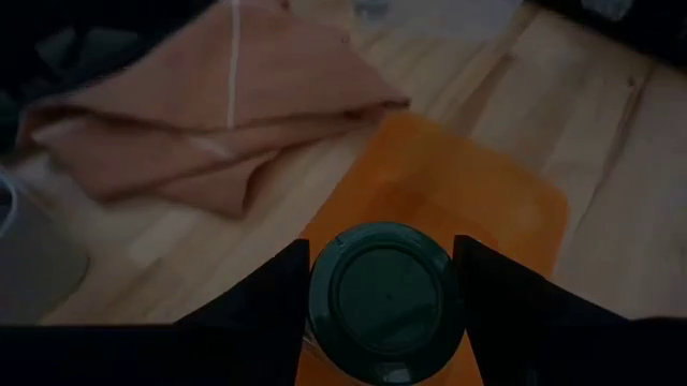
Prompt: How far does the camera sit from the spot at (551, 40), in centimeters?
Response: Approximately 40.5 cm.

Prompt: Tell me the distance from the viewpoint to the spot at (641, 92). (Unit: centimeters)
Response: Approximately 37.5 cm.

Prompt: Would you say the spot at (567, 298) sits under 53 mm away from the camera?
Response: No.

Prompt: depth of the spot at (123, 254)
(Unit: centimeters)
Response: Approximately 23.6 cm.

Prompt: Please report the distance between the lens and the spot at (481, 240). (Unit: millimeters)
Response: Approximately 266 mm.

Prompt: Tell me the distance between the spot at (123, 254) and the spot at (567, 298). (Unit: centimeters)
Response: Approximately 25.8 cm.

